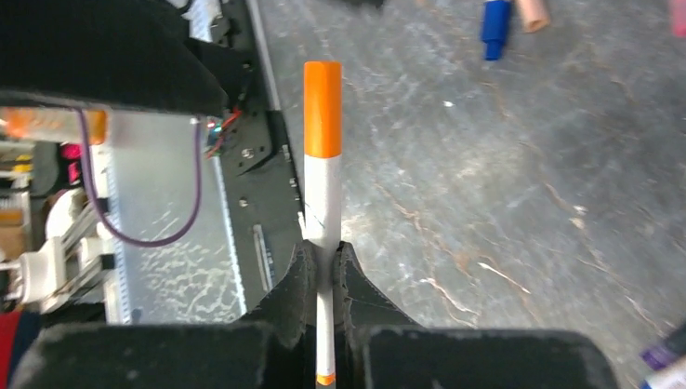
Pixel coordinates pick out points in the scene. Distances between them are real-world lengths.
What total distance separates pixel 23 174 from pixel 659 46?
13.468ft

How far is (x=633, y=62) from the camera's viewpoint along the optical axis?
208mm

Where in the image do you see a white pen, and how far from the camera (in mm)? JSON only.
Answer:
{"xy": [323, 195], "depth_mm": 134}

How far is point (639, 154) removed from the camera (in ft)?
0.672

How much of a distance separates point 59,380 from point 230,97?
408 millimetres

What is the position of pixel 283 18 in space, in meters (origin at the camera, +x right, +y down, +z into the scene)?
(-0.060, -0.176, 0.403)

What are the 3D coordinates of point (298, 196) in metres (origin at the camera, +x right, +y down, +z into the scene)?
(-0.042, 0.002, 0.380)

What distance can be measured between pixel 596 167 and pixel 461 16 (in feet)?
0.431

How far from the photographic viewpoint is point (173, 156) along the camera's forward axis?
22.07 inches

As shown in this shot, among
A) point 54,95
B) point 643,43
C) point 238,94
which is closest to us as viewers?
point 54,95

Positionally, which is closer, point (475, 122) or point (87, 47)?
point (87, 47)

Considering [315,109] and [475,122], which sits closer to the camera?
[315,109]

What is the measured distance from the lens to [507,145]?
0.250 m

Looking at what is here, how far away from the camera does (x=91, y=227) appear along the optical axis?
76.2cm

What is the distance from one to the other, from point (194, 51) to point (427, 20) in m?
0.219

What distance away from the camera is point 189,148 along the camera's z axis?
0.526 m

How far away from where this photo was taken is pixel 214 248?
0.477 metres

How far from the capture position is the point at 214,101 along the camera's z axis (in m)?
0.156
